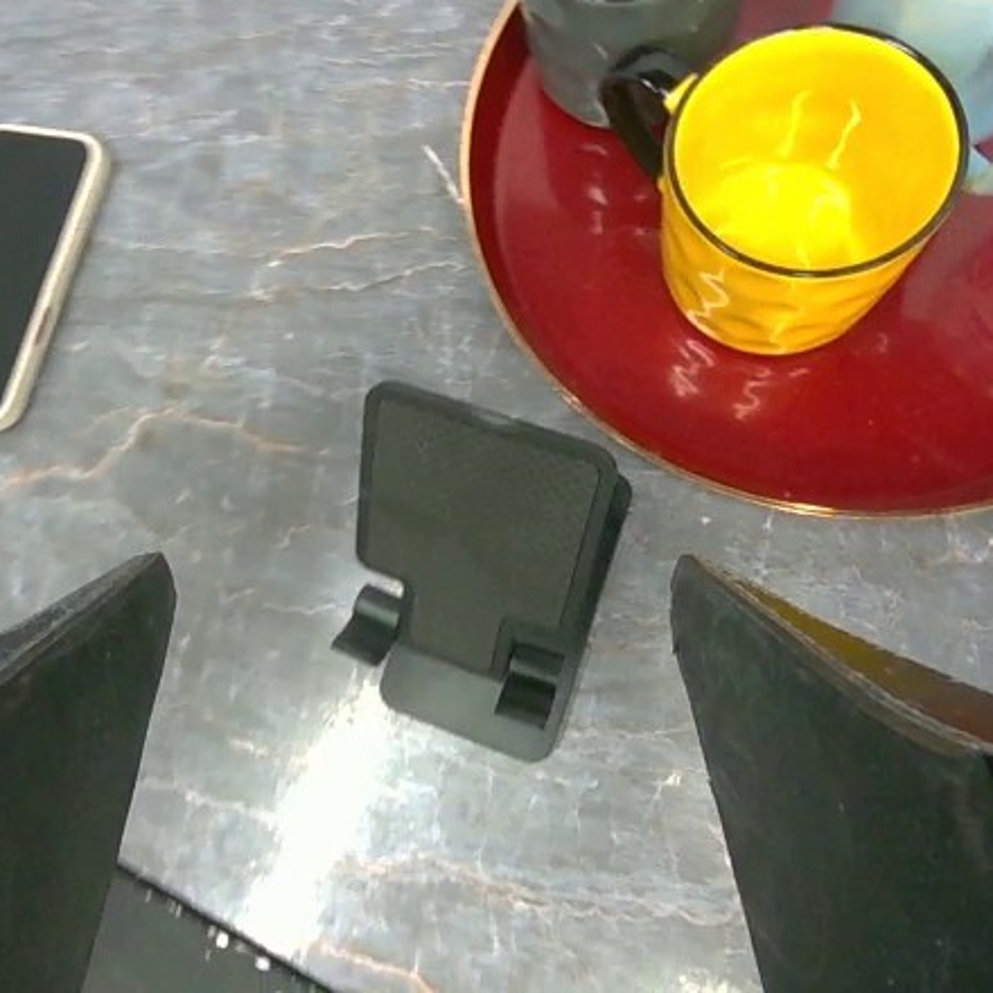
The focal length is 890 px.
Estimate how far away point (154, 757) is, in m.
0.362
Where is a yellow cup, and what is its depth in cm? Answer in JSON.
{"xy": [809, 159], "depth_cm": 32.8}
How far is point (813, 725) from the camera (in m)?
0.095
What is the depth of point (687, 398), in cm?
34.6
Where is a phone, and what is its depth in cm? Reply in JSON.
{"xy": [12, 226], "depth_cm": 42.5}
